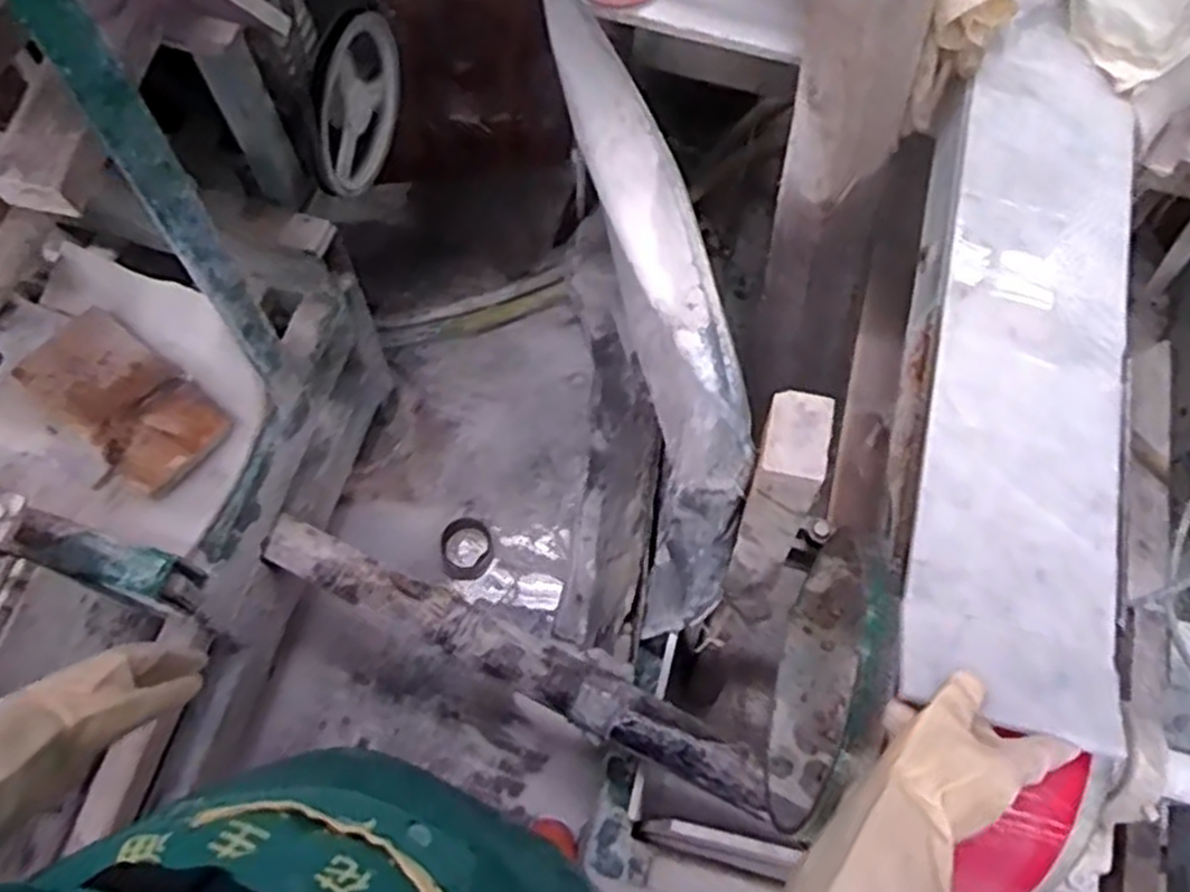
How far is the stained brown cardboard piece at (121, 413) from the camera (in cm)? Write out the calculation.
Edges: (48, 338), (204, 460)
Actual size ≈ 23.3 cm
Size in the image = sqrt((204 - 48)^2 + (460 - 338)^2) = 198 px
Focal length ≈ 850 px
Distance from the camera = focal length * actual size / size in the image = 850 * 23.3 / 198 = 100.0 cm
